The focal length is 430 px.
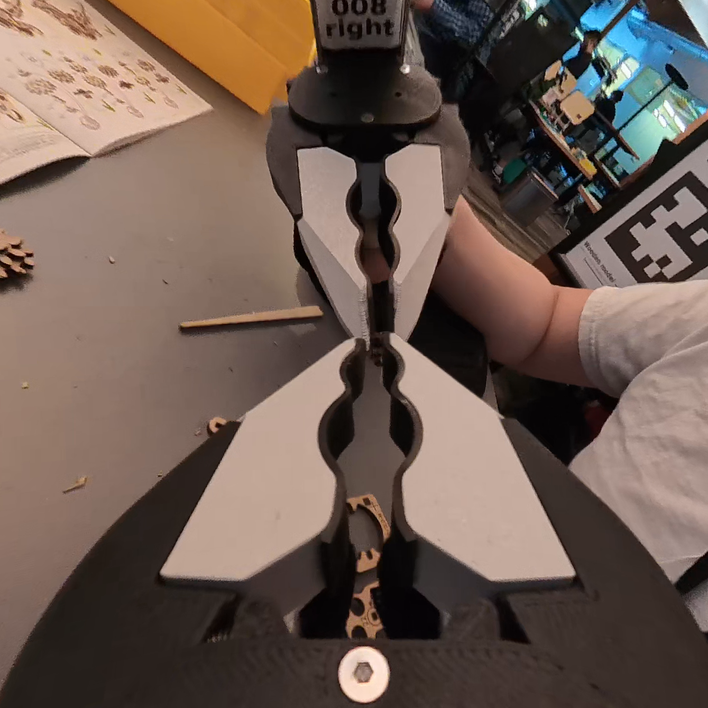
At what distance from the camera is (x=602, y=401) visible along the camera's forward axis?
1.704 meters

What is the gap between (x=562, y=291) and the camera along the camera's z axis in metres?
0.435

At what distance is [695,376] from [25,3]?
54.1 cm

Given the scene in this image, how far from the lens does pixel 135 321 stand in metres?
0.214

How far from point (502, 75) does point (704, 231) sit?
177.4 centimetres

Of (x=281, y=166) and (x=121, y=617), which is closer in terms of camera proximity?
(x=121, y=617)

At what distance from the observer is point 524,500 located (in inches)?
2.88

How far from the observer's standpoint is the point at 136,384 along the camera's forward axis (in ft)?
0.641

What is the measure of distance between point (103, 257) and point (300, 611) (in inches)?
7.61

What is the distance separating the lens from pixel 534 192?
4023 millimetres

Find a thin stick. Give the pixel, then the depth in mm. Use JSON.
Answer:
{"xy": [251, 318], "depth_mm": 256}

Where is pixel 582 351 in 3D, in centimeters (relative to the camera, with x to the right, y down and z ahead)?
(22.3, 0.0, 39.9)

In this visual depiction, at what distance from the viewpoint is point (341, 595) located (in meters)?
0.184

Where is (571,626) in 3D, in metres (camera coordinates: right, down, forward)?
(0.030, 0.038, 0.054)

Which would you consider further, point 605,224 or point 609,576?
point 605,224

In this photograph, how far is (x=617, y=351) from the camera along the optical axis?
378 millimetres

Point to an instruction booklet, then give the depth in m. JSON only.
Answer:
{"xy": [6, 63], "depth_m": 0.259}

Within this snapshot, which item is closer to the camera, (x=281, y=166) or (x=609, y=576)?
(x=609, y=576)

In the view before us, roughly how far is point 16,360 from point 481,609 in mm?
191
